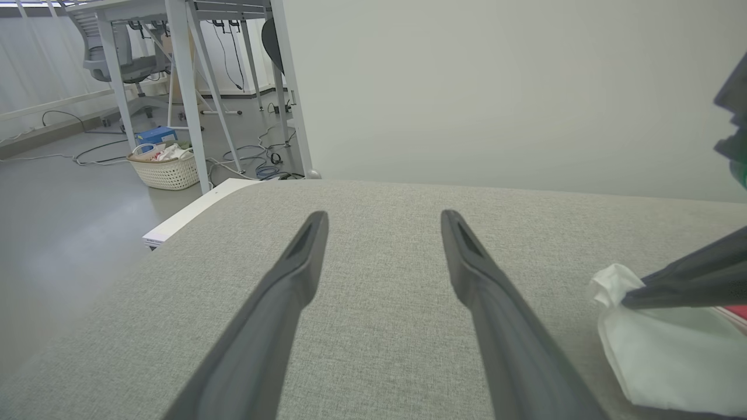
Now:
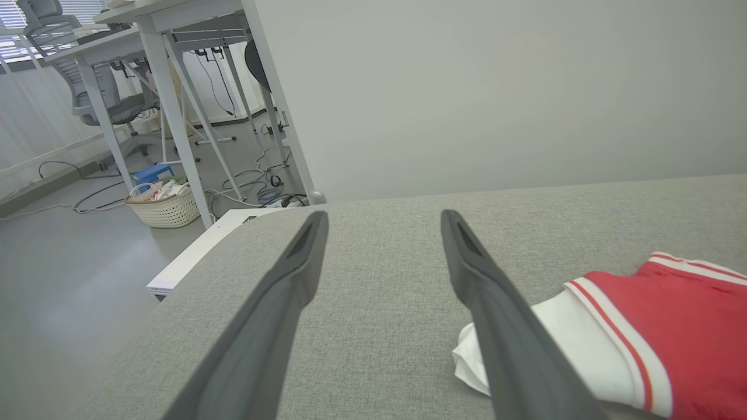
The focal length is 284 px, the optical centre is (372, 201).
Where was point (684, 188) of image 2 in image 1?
[634, 205]
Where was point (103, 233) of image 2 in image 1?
[100, 187]
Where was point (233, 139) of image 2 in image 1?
[239, 113]
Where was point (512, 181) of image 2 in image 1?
[494, 185]
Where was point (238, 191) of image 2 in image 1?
[238, 164]
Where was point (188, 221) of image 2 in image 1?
[186, 186]
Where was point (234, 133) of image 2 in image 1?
[240, 108]
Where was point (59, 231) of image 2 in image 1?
[57, 179]
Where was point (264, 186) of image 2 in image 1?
[263, 162]
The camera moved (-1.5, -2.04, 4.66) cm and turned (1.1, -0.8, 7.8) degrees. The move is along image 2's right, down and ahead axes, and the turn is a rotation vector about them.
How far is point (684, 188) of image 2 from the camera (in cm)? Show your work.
Match in image 1: (634, 205)
Lens distortion: too large to triangulate
Estimated depth ≈ 32.2 cm
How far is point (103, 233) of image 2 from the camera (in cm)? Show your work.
Match in image 1: (100, 187)
Lens distortion: too large to triangulate
Estimated depth ≈ 137.4 cm
